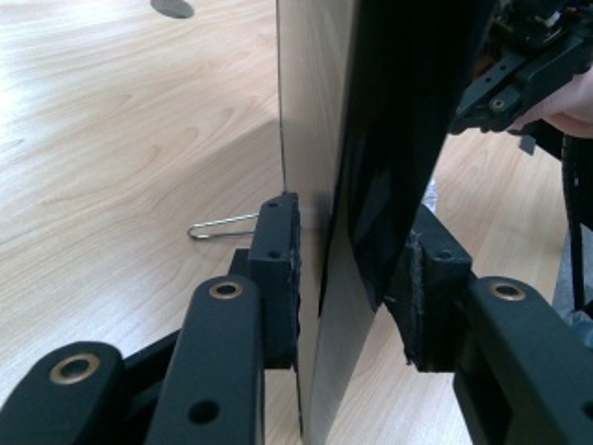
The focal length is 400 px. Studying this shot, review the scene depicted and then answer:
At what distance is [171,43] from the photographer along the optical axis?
42.3 centimetres

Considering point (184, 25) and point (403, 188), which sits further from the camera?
point (184, 25)

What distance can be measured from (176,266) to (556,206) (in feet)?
1.459

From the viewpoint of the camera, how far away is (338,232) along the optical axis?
0.073 meters

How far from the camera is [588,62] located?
0.212 metres

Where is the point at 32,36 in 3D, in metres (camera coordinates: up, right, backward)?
(0.168, -0.238, -0.363)

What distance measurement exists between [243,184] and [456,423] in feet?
0.773

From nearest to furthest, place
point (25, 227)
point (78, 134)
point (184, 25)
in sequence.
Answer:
point (25, 227), point (78, 134), point (184, 25)

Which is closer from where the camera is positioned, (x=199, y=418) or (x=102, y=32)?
(x=199, y=418)

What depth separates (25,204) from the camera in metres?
0.264

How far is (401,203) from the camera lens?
64 millimetres

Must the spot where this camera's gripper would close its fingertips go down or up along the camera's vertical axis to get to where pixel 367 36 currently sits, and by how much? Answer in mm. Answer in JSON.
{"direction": "up", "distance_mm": 24}

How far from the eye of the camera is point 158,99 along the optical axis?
36.5 cm

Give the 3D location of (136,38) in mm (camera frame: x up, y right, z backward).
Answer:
(188, -163, -409)

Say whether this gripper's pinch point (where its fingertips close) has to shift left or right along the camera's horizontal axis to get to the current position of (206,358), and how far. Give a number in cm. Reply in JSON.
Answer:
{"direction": "left", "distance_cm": 2.4}

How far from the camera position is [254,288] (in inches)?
3.00

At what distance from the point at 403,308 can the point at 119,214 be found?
0.803 ft

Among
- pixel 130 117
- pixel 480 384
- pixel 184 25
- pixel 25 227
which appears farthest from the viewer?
pixel 184 25

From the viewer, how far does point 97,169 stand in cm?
29.9

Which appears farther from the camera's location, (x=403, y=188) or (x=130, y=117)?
(x=130, y=117)

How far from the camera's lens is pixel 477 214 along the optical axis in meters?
0.415

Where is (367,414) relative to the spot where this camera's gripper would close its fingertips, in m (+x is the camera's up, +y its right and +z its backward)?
(-0.120, 0.034, -0.142)

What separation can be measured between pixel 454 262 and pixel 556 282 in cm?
39.8

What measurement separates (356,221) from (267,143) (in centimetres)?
31.7

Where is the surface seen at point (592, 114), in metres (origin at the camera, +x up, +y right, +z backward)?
(0.071, 0.193, -0.259)

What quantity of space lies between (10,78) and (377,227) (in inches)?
14.64

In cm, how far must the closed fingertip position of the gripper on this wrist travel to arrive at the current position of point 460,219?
32.7
